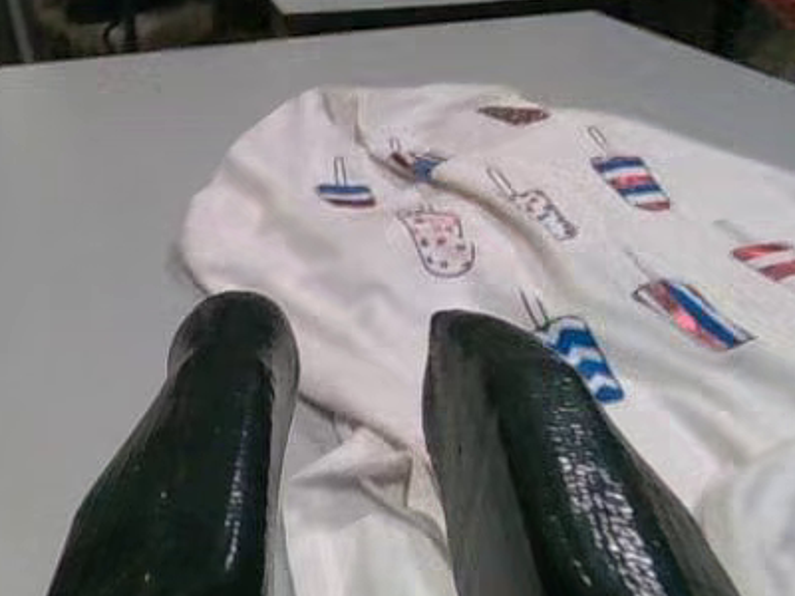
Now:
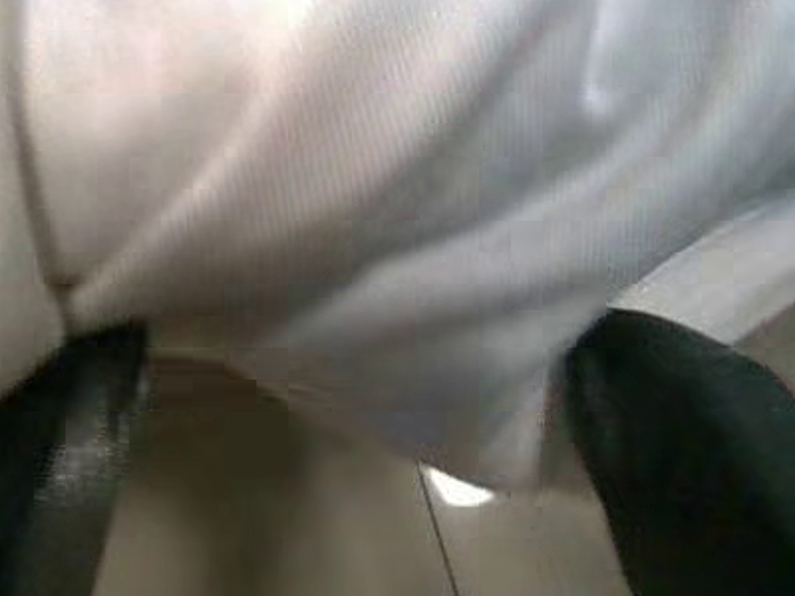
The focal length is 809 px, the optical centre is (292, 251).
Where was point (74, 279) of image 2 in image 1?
out of view
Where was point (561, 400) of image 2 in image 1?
out of view
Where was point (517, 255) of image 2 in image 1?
out of view
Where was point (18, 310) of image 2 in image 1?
out of view
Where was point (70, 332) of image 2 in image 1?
out of view
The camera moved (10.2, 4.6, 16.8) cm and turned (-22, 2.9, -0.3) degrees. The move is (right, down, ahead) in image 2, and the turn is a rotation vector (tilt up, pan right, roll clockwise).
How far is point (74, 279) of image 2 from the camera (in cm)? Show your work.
Match in image 1: out of view, so can't triangulate
Depth ≈ 7.3 cm
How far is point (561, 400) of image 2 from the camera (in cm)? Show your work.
Match in image 1: out of view, so can't triangulate
Depth ≈ 9.9 cm
